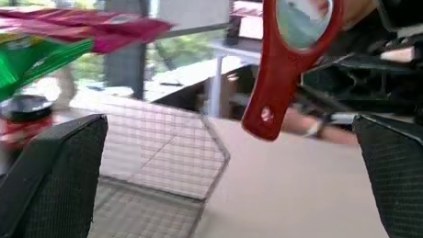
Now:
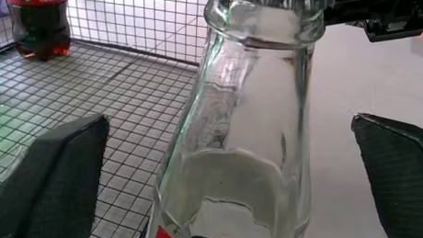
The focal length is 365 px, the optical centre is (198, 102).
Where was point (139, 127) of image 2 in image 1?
out of view
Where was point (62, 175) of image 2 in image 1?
on the gripper
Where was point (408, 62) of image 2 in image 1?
[362, 180]
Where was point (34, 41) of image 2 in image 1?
hidden
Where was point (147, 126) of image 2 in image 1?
out of view
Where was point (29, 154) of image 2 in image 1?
on the gripper
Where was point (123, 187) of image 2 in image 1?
out of view
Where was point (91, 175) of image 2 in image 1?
on the gripper
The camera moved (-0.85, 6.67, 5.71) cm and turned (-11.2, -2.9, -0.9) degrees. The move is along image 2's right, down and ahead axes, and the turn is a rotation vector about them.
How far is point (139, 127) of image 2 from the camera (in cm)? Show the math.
Same point in image 1: out of view, so can't triangulate
Estimated depth: about 31.0 cm
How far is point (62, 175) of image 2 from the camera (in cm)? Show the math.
Same point in image 1: it moves with the camera, so can't triangulate
Estimated depth: about 6.9 cm
